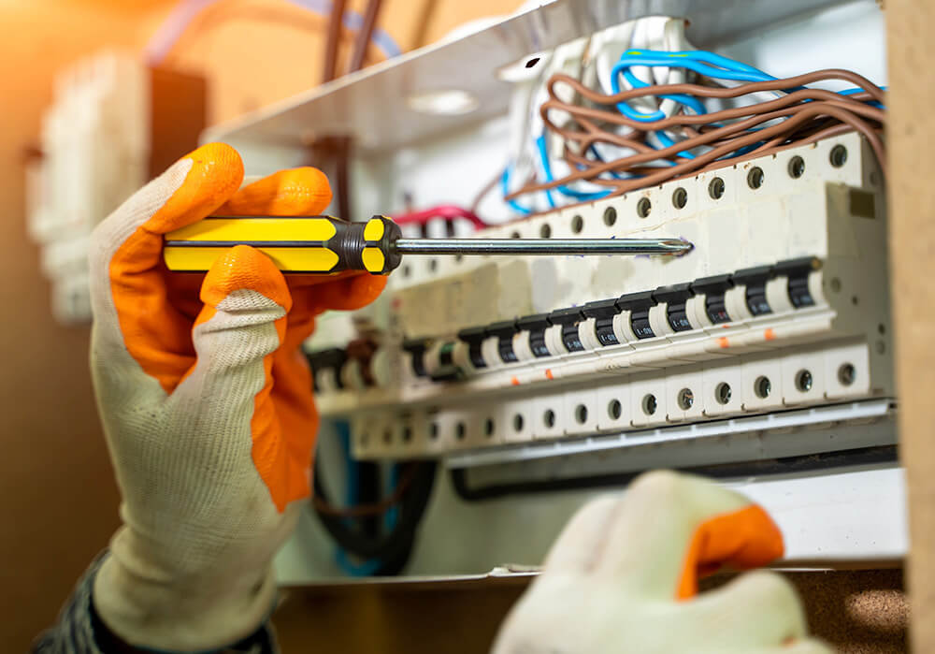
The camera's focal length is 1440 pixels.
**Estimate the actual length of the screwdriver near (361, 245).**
Somewhere around 19.3 centimetres.

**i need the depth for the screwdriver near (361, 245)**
Estimated at 52.1 centimetres.

